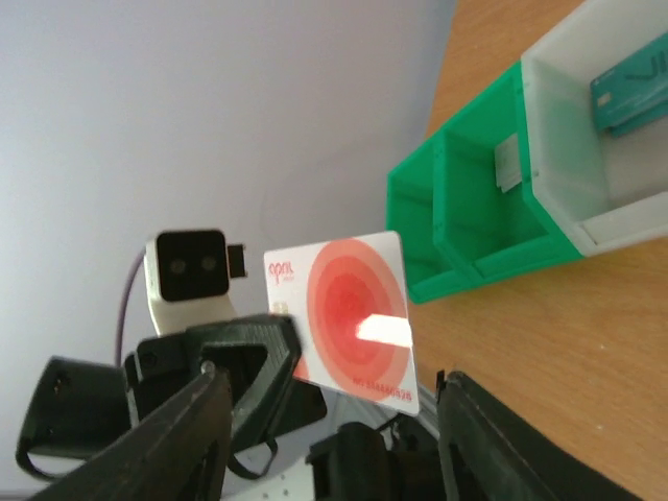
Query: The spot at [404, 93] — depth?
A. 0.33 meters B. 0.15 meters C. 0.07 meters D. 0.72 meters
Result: D
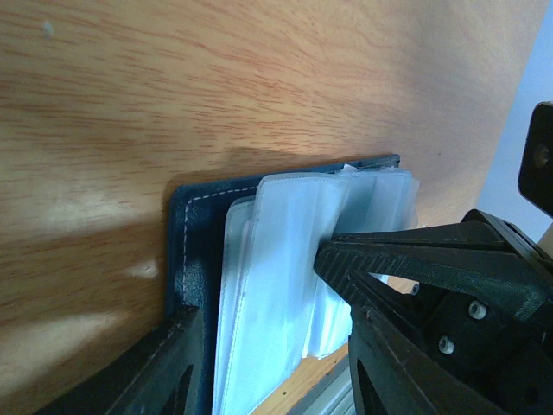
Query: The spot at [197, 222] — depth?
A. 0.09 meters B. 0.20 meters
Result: A
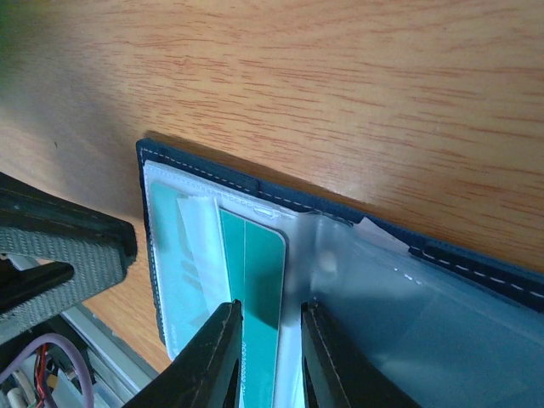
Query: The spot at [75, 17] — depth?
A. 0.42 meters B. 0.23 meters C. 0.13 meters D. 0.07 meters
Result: C
